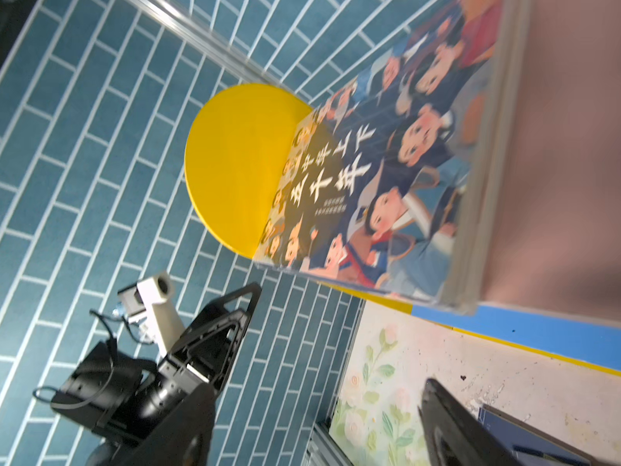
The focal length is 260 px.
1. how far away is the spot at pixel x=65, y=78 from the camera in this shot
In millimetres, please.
Estimated at 471 mm.
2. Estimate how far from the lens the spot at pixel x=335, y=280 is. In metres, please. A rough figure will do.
It's about 0.17 m away.
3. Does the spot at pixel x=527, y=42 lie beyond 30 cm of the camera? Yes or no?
no
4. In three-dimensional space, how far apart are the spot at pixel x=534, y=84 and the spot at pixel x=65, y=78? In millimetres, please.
Around 659 mm, point to point.
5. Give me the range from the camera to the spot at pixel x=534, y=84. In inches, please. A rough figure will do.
It's 5 in away.
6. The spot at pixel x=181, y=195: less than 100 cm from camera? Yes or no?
yes
